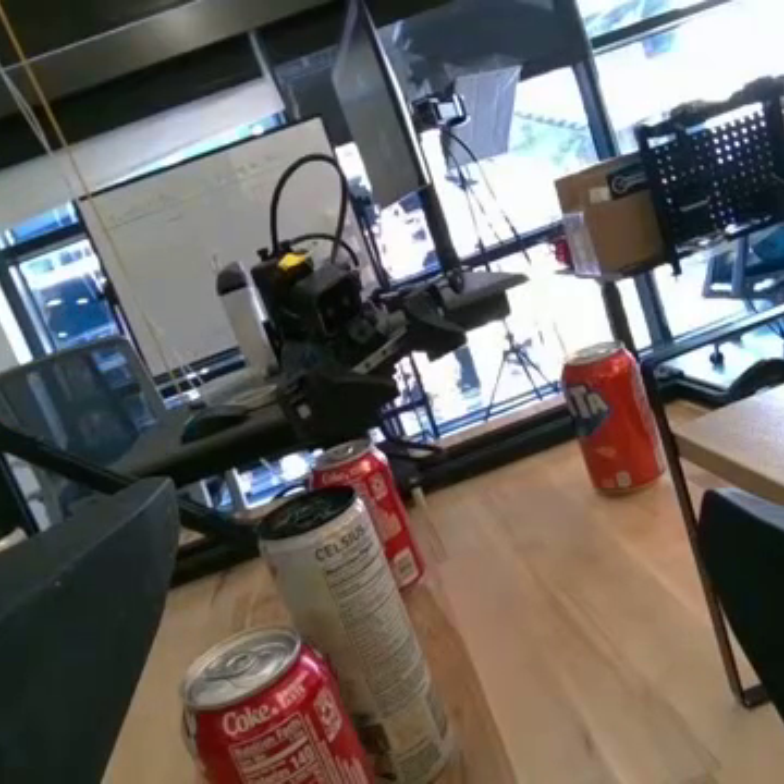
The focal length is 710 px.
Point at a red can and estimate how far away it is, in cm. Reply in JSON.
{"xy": [604, 390], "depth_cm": 59.2}
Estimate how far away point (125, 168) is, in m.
3.490
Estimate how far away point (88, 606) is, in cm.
7.9
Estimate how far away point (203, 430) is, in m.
1.253
